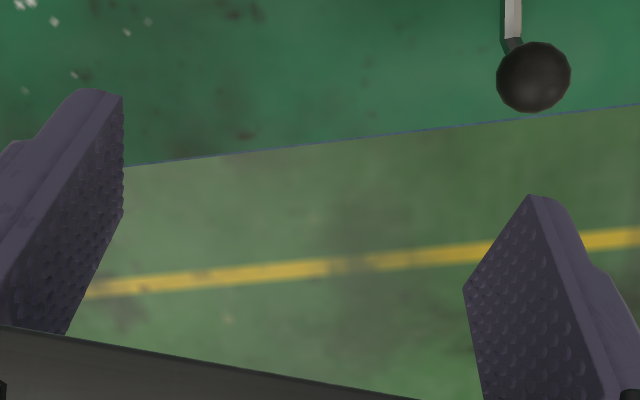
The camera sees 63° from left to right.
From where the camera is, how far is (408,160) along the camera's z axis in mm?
1239

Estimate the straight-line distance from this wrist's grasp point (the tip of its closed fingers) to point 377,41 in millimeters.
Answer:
193

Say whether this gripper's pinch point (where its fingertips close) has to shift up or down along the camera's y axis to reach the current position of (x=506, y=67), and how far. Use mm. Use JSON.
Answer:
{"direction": "up", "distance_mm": 55}

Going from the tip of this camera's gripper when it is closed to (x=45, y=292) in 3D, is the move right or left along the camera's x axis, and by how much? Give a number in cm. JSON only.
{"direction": "left", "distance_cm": 4.7}

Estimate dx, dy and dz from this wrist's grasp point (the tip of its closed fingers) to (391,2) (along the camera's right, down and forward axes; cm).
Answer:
(4.0, -11.0, 15.7)

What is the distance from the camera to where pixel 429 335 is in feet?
4.830

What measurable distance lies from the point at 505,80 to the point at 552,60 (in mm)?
19

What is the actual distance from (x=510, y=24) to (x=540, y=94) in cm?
4.8

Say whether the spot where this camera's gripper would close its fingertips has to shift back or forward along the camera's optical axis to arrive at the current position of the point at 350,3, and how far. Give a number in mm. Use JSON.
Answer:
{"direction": "forward", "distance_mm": 158}

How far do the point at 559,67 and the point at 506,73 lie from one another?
0.020 metres

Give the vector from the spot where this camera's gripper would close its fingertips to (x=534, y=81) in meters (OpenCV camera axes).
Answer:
(0.086, -0.048, 0.075)

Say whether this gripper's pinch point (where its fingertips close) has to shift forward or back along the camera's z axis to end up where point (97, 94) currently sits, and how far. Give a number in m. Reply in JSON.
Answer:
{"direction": "back", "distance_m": 0.022}

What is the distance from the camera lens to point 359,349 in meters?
1.505

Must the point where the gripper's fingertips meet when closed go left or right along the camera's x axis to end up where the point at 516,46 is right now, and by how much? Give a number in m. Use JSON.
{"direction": "right", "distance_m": 0.083}

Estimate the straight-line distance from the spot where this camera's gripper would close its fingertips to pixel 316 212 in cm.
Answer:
118.1

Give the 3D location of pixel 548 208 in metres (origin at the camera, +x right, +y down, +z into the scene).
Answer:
(0.053, 0.002, 0.121)

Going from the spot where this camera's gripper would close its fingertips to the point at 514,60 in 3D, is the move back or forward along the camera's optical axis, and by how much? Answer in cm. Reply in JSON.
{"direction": "forward", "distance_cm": 8.0}

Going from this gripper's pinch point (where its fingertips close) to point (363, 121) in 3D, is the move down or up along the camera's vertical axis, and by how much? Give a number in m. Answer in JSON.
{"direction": "up", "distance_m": 0.049}

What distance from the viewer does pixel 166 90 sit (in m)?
0.316

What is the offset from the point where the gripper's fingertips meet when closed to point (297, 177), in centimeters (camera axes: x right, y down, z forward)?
(-5.4, -5.6, 113.9)
